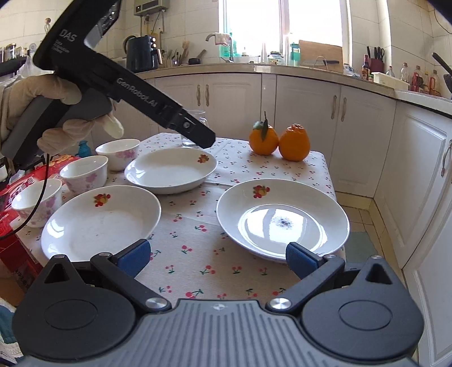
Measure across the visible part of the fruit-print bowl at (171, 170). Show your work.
Physical span ≈ 17.5 cm
Edges: (125, 177), (216, 164)
Span in the image = √((216 - 125)² + (177 - 164)²) = 92 px
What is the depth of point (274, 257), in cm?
20.1
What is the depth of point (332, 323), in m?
0.043
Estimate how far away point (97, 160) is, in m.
0.400
